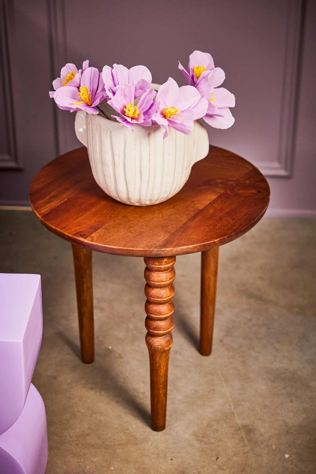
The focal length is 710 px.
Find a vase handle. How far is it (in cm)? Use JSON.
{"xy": [200, 142], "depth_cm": 122.1}
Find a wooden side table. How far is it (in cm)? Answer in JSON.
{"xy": [152, 239], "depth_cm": 112.8}
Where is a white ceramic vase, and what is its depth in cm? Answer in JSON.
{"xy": [139, 158], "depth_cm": 113.7}
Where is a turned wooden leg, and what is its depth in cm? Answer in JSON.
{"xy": [159, 331], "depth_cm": 121.4}
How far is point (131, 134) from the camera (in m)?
1.121
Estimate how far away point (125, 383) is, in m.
1.442
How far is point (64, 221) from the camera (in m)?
1.174
